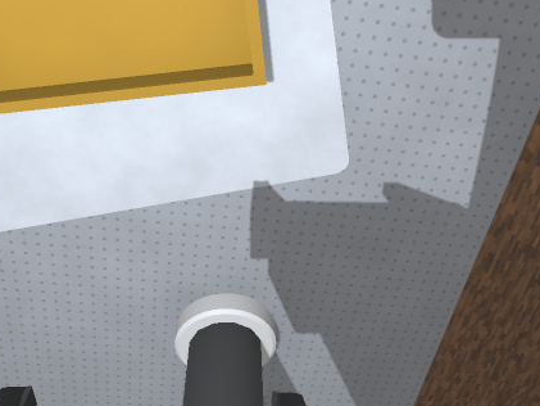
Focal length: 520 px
With the gripper as reference, the spot at pixel (420, 54) sits to the right.
The side-to-side move that centers the gripper on the spot at pixel (313, 152) is 6.2 centimetres right.
